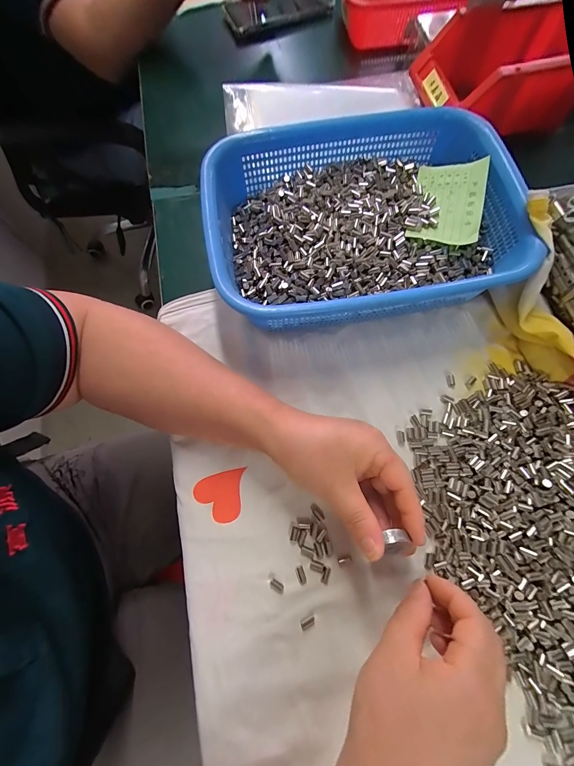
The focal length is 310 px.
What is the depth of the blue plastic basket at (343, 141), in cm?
30.6
